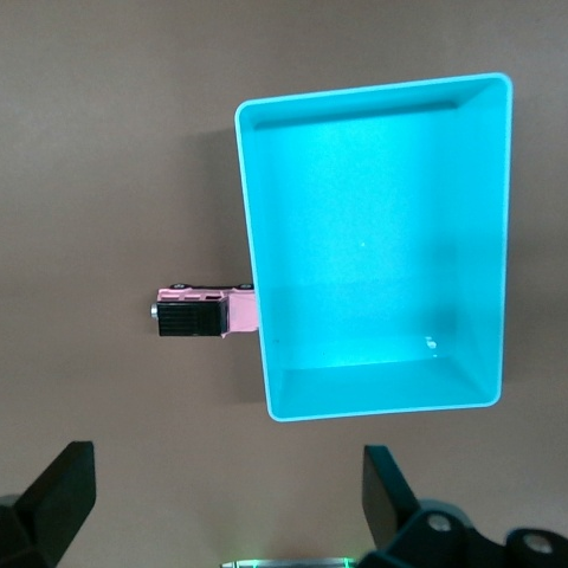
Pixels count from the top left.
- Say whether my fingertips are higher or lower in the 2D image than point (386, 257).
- Lower.
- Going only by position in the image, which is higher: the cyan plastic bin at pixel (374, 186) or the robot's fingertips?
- The cyan plastic bin at pixel (374, 186).
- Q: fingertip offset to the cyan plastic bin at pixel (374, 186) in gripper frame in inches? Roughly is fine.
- Right by 6 in, up by 5 in and forward by 15 in.
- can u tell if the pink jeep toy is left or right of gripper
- Left.
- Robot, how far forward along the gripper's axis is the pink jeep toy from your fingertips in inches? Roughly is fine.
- About 14 in.
